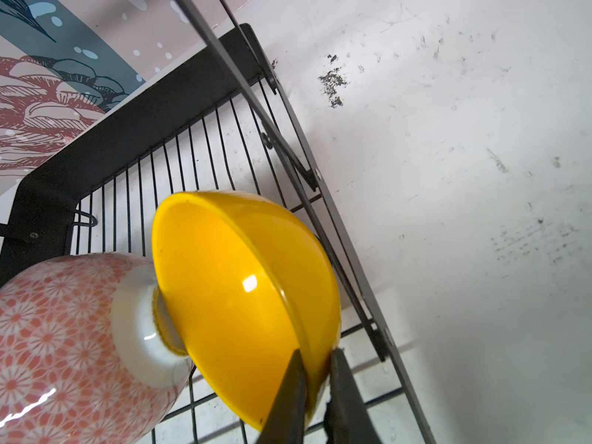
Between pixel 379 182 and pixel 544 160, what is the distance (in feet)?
0.360

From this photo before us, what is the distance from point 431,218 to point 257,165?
0.542 ft

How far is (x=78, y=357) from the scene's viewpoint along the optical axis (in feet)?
0.409

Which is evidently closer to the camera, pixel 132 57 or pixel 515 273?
pixel 515 273

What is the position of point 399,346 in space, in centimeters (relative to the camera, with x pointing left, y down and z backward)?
(-6.8, 7.6, -15.8)

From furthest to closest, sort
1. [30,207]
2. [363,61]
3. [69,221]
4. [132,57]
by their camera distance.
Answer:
[132,57] > [69,221] > [30,207] > [363,61]

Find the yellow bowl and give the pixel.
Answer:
[241, 285]

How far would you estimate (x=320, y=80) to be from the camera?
0.836ft

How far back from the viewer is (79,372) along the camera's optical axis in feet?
0.406

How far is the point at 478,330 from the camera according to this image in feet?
0.470

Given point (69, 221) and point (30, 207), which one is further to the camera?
point (69, 221)

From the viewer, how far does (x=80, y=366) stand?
0.124 metres

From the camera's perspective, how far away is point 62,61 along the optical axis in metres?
0.384

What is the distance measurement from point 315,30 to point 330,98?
101 millimetres

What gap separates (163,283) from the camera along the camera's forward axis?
147 millimetres

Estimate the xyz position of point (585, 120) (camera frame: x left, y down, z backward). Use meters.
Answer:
(-0.196, -0.064, -0.150)

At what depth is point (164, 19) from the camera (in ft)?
1.241

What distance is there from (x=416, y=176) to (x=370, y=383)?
0.141 meters
